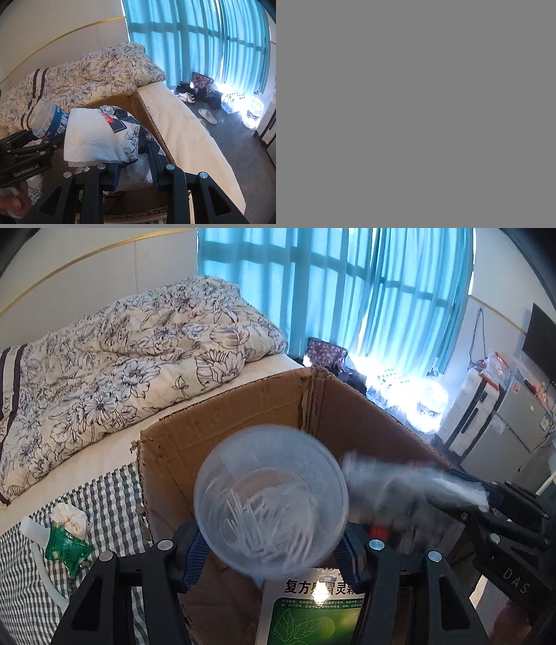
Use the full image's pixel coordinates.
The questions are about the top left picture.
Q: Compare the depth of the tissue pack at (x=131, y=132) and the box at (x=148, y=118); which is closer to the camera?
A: The tissue pack
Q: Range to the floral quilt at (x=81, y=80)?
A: 738 mm
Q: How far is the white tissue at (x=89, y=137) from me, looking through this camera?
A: 91 mm
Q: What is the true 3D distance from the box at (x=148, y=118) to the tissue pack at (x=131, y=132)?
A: 102 mm
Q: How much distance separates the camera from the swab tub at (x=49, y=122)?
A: 115 mm
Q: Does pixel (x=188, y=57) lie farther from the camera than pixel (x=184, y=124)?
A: Yes
